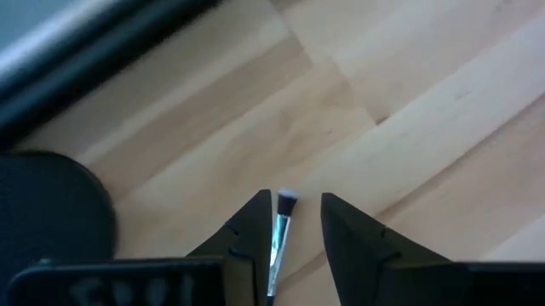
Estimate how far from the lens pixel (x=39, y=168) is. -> 13.2 cm from the camera.
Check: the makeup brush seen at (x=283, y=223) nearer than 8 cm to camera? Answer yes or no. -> No
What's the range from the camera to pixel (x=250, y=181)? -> It's roughly 13.8 cm from the lens.
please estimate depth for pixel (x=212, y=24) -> Close to 13.7 cm.
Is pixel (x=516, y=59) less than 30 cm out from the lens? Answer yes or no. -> Yes
